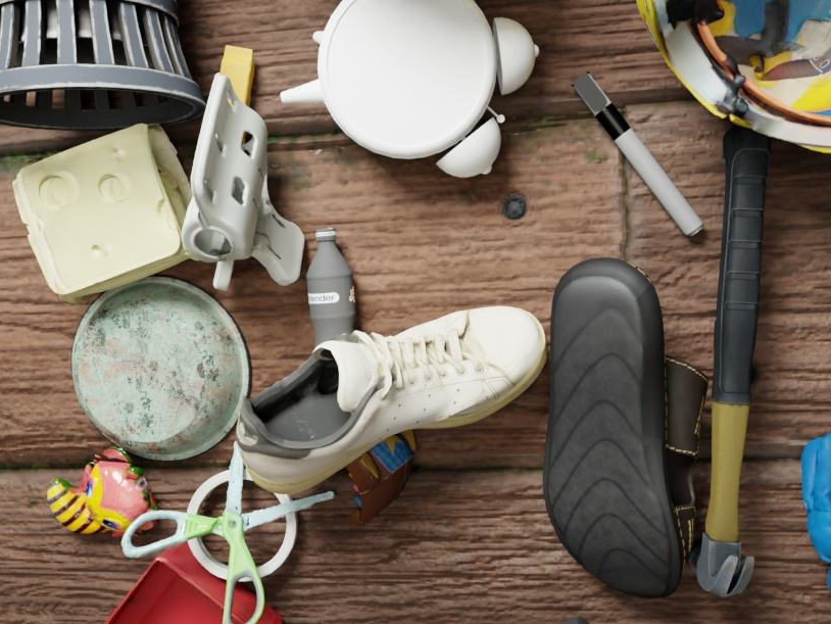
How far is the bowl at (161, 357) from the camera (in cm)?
76.2
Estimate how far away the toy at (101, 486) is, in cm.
78.4
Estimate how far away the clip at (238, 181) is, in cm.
67.9
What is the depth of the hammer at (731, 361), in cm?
65.9
